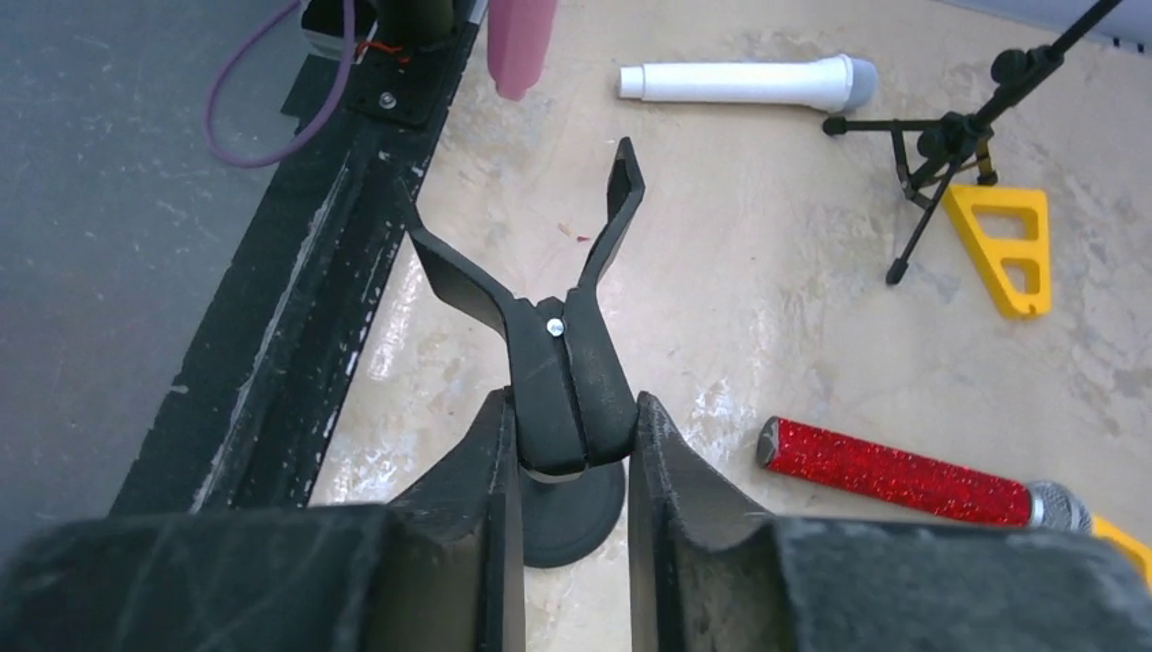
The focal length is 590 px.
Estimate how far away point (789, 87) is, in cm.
52.2
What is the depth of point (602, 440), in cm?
12.2
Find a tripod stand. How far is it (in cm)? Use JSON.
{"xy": [954, 139], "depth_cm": 45.1}
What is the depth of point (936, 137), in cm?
44.8
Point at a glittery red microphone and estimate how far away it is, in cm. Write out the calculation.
Pixel: (810, 454)
Endpoints: (758, 442), (1086, 521)
Size in the image = √((1086 - 758)² + (521 - 442)²) = 337 px
Actual size ≈ 22.4 cm
Depth = focal length · actual size / size in the image = 590 · 22.4 / 337 = 39.2 cm
